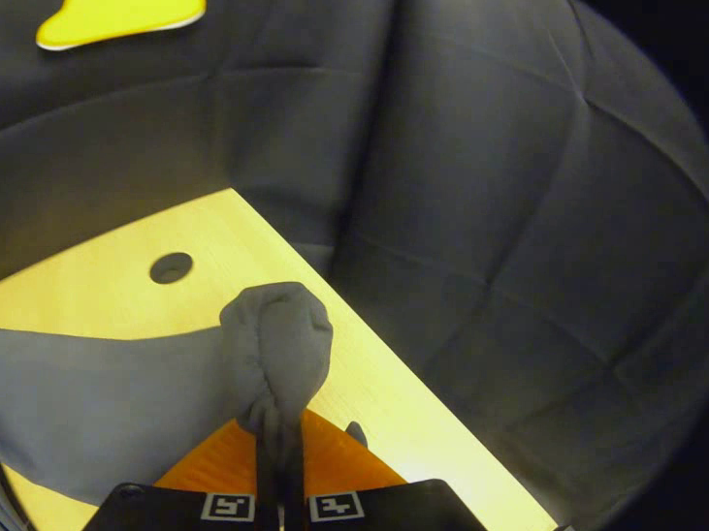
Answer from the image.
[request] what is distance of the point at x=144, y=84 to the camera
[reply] Roughly 222 mm from the viewpoint.
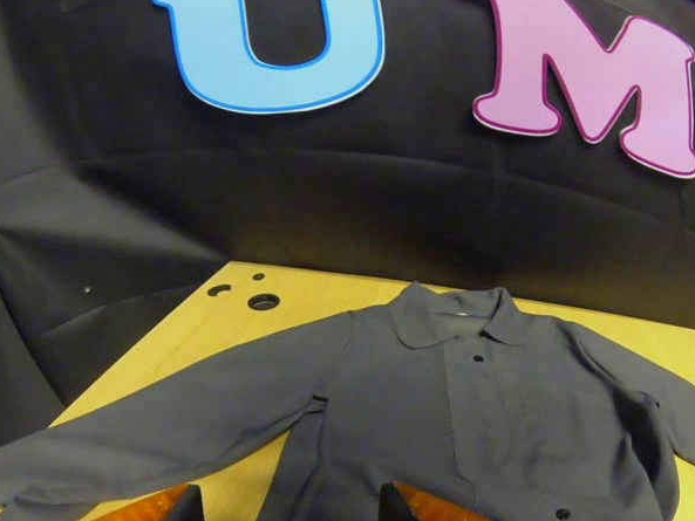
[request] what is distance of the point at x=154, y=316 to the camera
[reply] Roughly 737 mm from the viewpoint.
